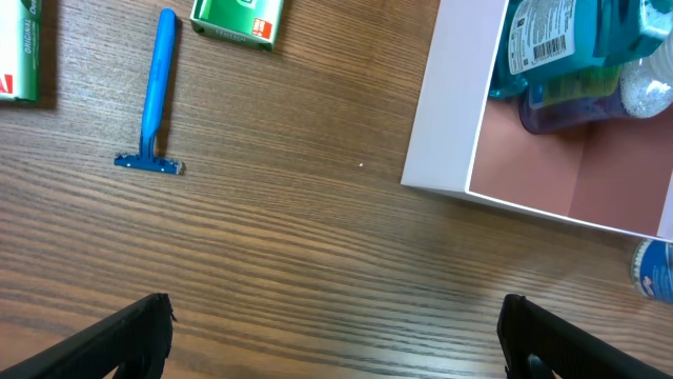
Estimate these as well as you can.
Along the gripper's pointing direction, would the green packet at pixel x=22, y=26 lie beyond a 100 mm advance? Reply YES or NO.
Answer:
YES
In the image from the wrist camera, what shift lines the gripper up on the bottle at pixel x=566, y=36? No need to be exact.
Answer:
right: 150 mm / up: 65 mm
To aim at the box at pixel x=242, y=21, must I shift up or down in what my camera sees?
Answer:
up
